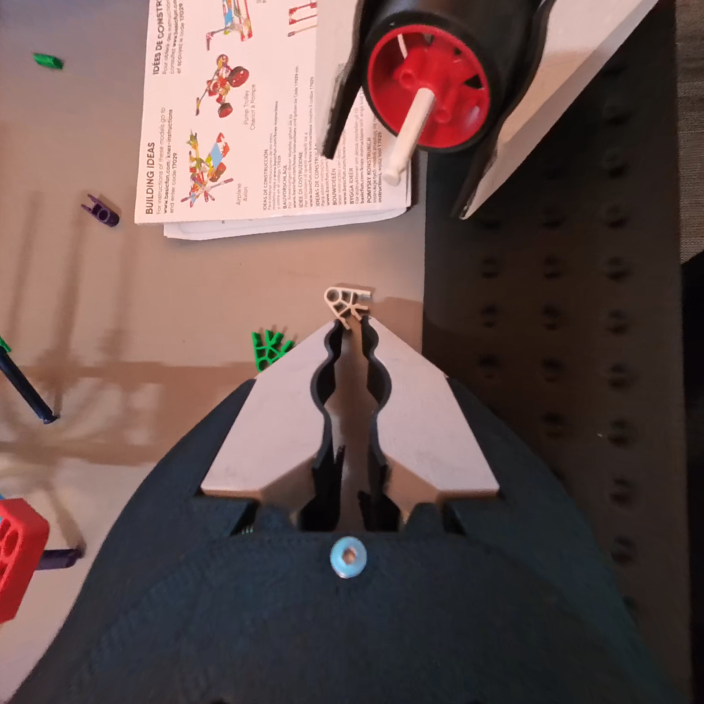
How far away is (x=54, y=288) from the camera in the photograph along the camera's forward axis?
0.625 ft

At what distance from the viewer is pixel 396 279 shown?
153mm

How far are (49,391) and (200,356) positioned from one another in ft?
0.350

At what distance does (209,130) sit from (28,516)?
182 millimetres

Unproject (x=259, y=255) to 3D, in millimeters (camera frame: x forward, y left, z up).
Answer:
(167, 52, 55)

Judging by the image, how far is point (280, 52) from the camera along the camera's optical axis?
0.502ft

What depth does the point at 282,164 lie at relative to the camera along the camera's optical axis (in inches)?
5.98

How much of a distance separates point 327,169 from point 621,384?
159mm

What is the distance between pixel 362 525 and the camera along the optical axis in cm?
14.7

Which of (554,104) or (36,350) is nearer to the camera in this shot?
(554,104)

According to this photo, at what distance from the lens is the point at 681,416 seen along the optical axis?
11.2 centimetres

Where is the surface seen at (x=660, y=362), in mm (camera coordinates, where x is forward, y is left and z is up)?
(113, -118, -4)

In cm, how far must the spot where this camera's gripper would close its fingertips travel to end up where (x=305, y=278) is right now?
3.7

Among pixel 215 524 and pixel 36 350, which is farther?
pixel 36 350

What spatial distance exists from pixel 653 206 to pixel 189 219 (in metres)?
0.210

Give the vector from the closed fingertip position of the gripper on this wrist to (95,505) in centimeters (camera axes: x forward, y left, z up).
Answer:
(2.2, 15.1, -10.6)

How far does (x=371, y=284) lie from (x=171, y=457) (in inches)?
4.60

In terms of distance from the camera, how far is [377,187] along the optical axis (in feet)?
0.472

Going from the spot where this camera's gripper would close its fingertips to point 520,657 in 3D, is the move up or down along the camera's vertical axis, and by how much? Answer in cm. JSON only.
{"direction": "down", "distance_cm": 5.6}

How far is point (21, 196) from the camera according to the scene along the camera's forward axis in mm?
200

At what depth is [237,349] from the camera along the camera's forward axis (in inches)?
6.51

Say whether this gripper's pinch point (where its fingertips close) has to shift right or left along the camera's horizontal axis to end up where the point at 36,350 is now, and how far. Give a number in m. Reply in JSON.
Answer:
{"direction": "left", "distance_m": 0.203}

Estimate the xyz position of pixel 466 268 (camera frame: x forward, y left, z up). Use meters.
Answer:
(0.129, -0.050, 0.036)

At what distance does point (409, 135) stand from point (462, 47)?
0.067 ft

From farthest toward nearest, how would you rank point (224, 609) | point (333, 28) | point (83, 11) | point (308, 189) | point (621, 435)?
1. point (83, 11)
2. point (308, 189)
3. point (621, 435)
4. point (333, 28)
5. point (224, 609)

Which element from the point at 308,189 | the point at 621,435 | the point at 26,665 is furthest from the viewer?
the point at 26,665

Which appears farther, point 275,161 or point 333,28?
point 275,161
